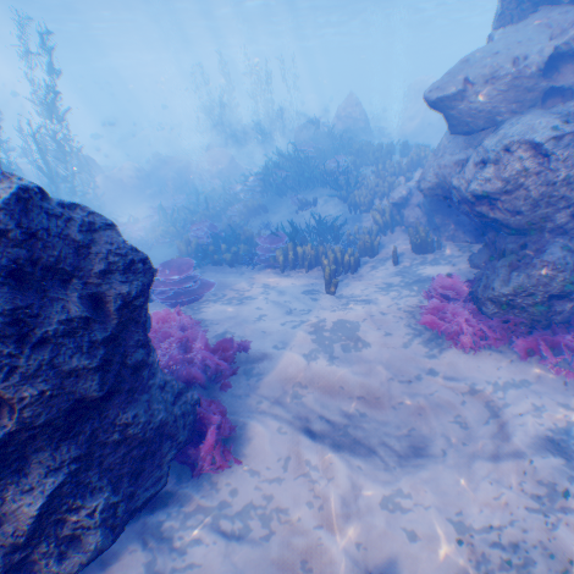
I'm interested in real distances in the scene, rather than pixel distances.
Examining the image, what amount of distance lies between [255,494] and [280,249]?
710cm

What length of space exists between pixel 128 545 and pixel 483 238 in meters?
9.88

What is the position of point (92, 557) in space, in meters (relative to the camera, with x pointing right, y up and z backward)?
(-1.86, -2.62, -3.88)

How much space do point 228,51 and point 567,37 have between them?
206 feet

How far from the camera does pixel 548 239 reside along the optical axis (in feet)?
23.4

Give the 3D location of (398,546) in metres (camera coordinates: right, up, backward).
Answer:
(1.31, -3.02, -4.36)

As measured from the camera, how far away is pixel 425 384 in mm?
6355

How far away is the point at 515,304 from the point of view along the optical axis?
6714mm

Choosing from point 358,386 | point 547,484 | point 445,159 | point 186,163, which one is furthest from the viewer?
point 186,163

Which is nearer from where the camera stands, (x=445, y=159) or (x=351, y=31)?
(x=445, y=159)

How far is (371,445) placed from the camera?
5.56 meters

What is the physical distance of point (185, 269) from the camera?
30.6 feet

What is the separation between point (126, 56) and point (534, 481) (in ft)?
229

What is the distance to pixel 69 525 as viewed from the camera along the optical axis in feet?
12.4

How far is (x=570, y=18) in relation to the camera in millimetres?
7936

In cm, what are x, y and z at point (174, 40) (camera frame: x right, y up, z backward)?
(-1353, 2995, -4995)

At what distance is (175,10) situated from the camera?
1430 inches

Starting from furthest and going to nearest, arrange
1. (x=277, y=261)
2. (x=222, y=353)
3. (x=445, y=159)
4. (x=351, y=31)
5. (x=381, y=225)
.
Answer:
(x=351, y=31) → (x=381, y=225) → (x=277, y=261) → (x=445, y=159) → (x=222, y=353)

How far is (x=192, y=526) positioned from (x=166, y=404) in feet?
4.84

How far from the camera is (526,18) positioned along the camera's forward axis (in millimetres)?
8653

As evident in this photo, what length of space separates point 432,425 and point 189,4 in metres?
40.3

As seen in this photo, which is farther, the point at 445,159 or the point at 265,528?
the point at 445,159

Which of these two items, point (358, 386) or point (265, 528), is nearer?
point (265, 528)
